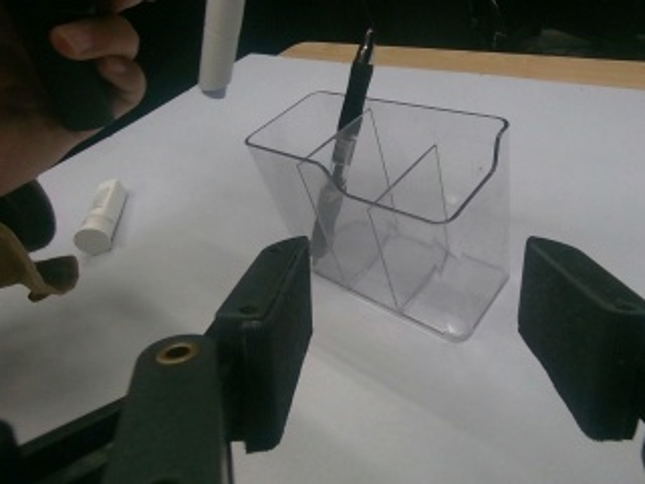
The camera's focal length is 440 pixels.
Q: Need depth of the black pen from the camera.
(A) 428 millimeters
(B) 773 millimeters
(C) 237 millimeters
(D) 1395 millimeters
A: C
Q: distance from camera to the short white cap?
(A) 827 millimeters
(B) 378 millimeters
A: B
Q: Set the gripper width for the short white cap: how wide is it?
(A) 28 millimeters
(B) 17 millimeters
A: A
